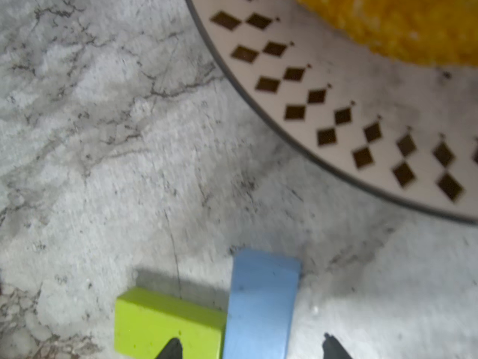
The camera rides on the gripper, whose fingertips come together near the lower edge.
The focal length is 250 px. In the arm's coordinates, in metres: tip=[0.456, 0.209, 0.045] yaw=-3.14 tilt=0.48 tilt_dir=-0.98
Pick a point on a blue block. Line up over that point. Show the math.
Blue block: pixel (265, 275)
Going straight down, the gripper lands at: (263, 333)
Error right in the image: about 0.001 m
Error up in the image: about 0.025 m
Image right, in the arm's axes = (cos(yaw), sin(yaw)) = (cos(-3.14), sin(-3.14)) = (-1.000, -0.002)
Image up, in the arm's axes = (-sin(yaw), cos(yaw)) = (0.002, -1.000)
Move = error right * image right + error up * image up = 0.001 * (-1.000, -0.002) + 0.025 * (0.002, -1.000) = (-0.001, -0.025) m
Target = tip + move = (0.456, 0.209) + (-0.001, -0.025) = (0.455, 0.184) m
Distance to move = sqrt((-0.001)^2 + (-0.025)^2) = 0.025 m
Lined up before the move (within 0.02 m)? 0.025 >= 0.02, so no
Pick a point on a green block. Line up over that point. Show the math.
Green block: pixel (153, 317)
Going straight down, the gripper lands at: (263, 333)
Error right in the image: about -0.056 m
Error up in the image: about -0.001 m
Image right, in the arm's axes = (cos(yaw), sin(yaw)) = (cos(-3.14), sin(-3.14)) = (-1.000, -0.002)
Image up, in the arm's axes = (-sin(yaw), cos(yaw)) = (0.002, -1.000)
Move = error right * image right + error up * image up = -0.056 * (-1.000, -0.002) + (-0.001) * (0.002, -1.000) = (0.056, 0.001) m
Target = tip + move = (0.456, 0.209) + (0.056, 0.001) = (0.512, 0.210) m
Distance to move = sqrt(0.056^2 + 0.001^2) = 0.056 m
Lined up before the move (within 0.02 m)? 0.056 >= 0.02, so no
